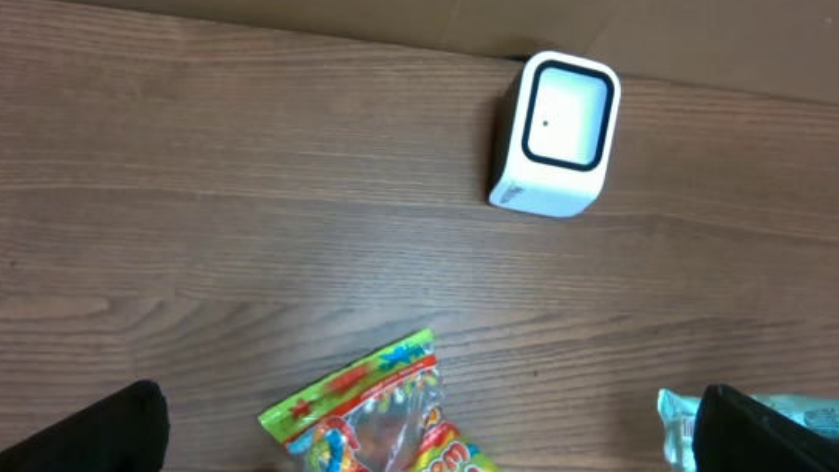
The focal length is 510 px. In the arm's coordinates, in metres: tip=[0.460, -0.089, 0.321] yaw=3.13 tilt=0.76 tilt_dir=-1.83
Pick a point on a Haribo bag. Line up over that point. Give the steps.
Haribo bag: at (386, 457)
Going straight down, the gripper lands at: (329, 382)
Offset right in the image: about 0.042 m
Offset up in the image: about -0.051 m
Image right, in the arm's axes = (cos(yaw), sin(yaw)) = (cos(3.13), sin(3.13)) = (-1.000, 0.012)
Image up, in the arm's axes = (-sin(yaw), cos(yaw)) = (-0.012, -1.000)
Move = offset right * image right + offset up * image up = 0.042 * (-1.000, 0.012) + (-0.051) * (-0.012, -1.000) = (-0.041, 0.052) m
Target = tip + move = (0.460, -0.089) + (-0.041, 0.052) = (0.419, -0.037) m
Length of the move = sqrt((-0.041)^2 + 0.052^2) = 0.066 m
Lined up before the move (within 0.02 m)? 0.066 >= 0.02, so no
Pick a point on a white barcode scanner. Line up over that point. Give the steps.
White barcode scanner: at (565, 92)
Going straight down, the gripper lands at: (329, 382)
Offset right in the image: about 0.174 m
Offset up in the image: about 0.233 m
Image right, in the arm's axes = (cos(yaw), sin(yaw)) = (cos(3.13), sin(3.13)) = (-1.000, 0.012)
Image up, in the arm's axes = (-sin(yaw), cos(yaw)) = (-0.012, -1.000)
Move = offset right * image right + offset up * image up = 0.174 * (-1.000, 0.012) + 0.233 * (-0.012, -1.000) = (-0.177, -0.231) m
Target = tip + move = (0.460, -0.089) + (-0.177, -0.231) = (0.283, -0.320) m
Length of the move = sqrt((-0.177)^2 + (-0.231)^2) = 0.291 m
Lined up before the move (within 0.02 m)? 0.291 >= 0.02, so no
